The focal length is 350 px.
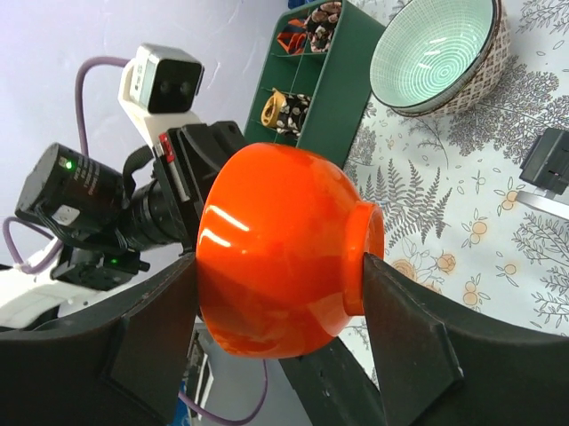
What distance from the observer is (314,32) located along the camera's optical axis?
495 mm

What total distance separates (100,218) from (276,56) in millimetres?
449

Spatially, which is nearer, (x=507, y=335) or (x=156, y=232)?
(x=507, y=335)

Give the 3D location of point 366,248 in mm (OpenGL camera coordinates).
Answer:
(33, -13, -143)

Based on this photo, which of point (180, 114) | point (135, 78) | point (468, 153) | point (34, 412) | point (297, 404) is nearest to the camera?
point (34, 412)

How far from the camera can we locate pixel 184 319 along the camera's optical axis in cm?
12.1

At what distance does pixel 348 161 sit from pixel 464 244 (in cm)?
21.6

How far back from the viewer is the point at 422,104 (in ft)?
0.920

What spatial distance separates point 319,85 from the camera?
1.375 ft

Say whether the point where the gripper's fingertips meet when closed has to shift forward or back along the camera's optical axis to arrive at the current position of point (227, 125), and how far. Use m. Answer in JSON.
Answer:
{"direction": "forward", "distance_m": 0.116}

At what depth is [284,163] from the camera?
5.74 inches

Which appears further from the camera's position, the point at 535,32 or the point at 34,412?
the point at 535,32

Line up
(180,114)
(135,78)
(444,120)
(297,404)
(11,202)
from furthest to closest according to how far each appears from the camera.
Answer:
(11,202), (297,404), (444,120), (180,114), (135,78)

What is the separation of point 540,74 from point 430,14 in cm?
10.6

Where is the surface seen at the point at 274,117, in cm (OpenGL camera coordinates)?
(-1.7, 15.7, -55.0)

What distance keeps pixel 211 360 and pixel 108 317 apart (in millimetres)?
799

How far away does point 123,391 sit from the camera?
76 millimetres

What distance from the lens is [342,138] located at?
1.539 feet

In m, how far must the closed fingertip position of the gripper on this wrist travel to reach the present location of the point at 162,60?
0.166

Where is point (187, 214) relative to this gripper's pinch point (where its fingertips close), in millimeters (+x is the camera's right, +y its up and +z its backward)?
(-68, 21, -99)

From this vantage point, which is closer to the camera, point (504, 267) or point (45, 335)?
point (45, 335)

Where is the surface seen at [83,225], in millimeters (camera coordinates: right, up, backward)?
(-163, -7, -279)

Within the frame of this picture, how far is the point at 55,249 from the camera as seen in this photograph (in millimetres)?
355

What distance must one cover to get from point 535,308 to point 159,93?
30.9 cm

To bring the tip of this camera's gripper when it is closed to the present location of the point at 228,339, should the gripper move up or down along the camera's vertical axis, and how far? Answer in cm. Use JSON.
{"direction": "down", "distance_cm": 3.0}

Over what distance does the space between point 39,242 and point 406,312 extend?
810mm

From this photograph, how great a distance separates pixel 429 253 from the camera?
13.32 inches
